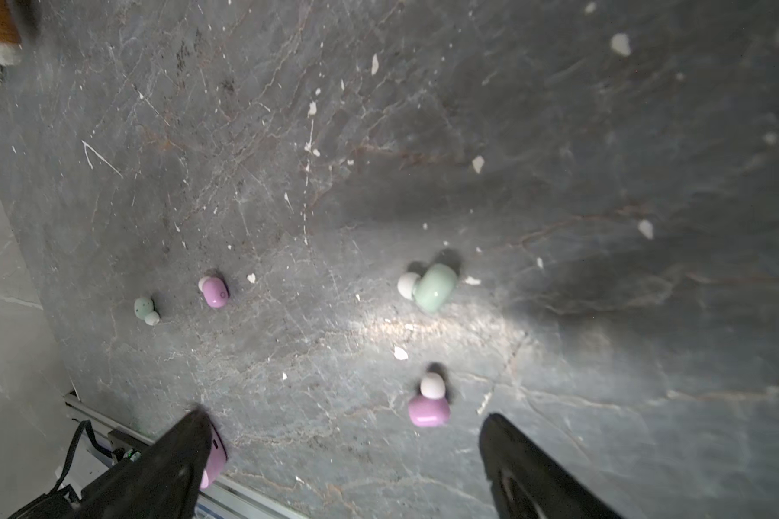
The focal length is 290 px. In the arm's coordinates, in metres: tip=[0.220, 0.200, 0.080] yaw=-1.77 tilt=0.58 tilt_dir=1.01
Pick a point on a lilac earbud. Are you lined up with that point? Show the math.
Lilac earbud: pixel (213, 287)
Where the gripper would land: (413, 328)
Error right in the picture ~ -0.146 m
Error up in the picture ~ -0.002 m
Picture right, in the arm's axes = (cos(yaw), sin(yaw)) = (cos(-1.77), sin(-1.77)) = (-0.198, -0.980)
Picture up, in the arm's axes = (-sin(yaw), cos(yaw)) = (0.980, -0.198)
Move = error right * picture right + error up * picture up = -0.146 * (-0.198, -0.980) + (-0.002) * (0.980, -0.198) = (0.027, 0.143) m
New position = tip + move = (0.220, 0.200) + (0.027, 0.143) = (0.247, 0.343) m
Distance to move = sqrt(0.027**2 + 0.143**2) = 0.146 m
Lined up (within 0.02 m)? 0.146 >= 0.02, so no
